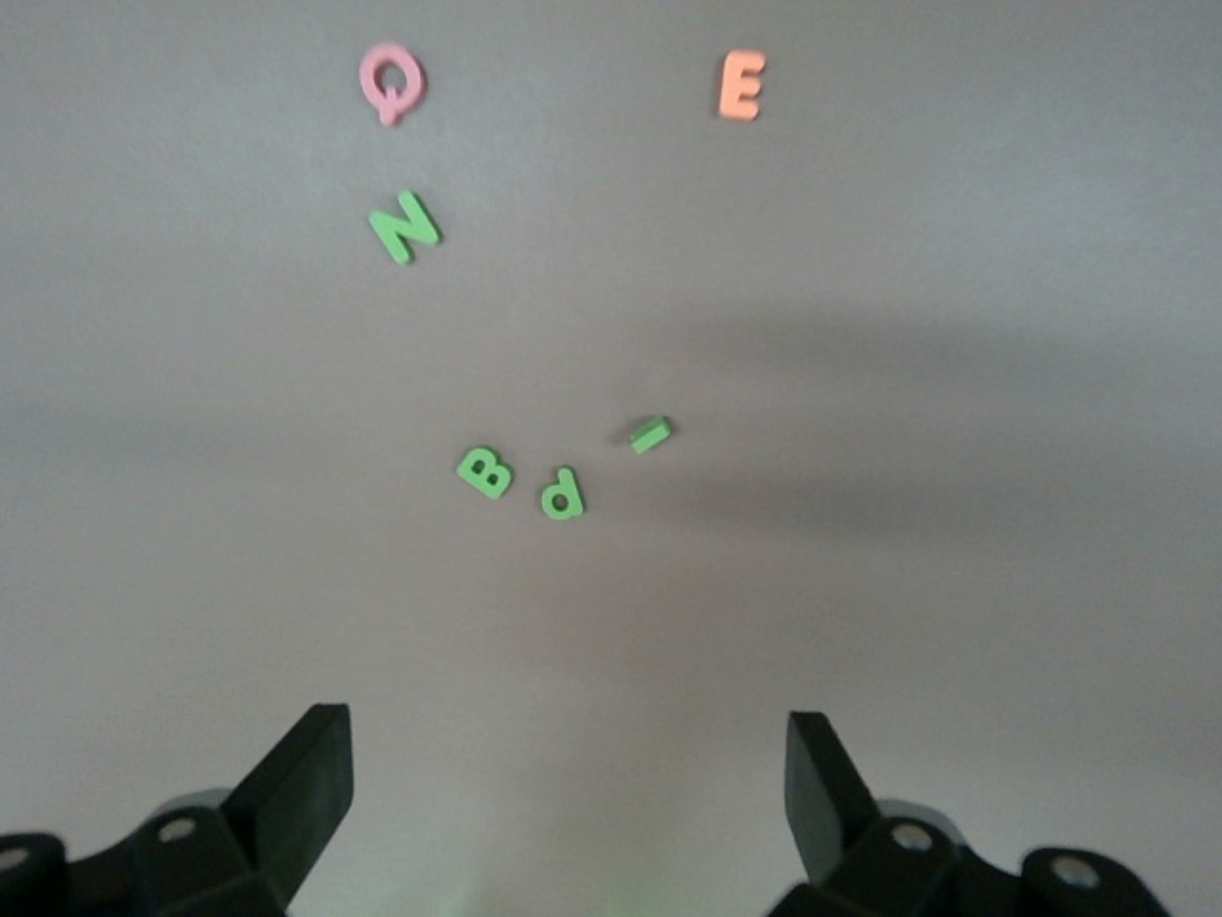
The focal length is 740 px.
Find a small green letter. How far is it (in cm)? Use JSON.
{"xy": [482, 469], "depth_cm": 46.8}
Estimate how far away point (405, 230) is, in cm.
42.0
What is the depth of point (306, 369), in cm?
45.1
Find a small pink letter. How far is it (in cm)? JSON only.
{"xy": [392, 104], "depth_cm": 40.1}
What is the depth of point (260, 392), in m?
0.455
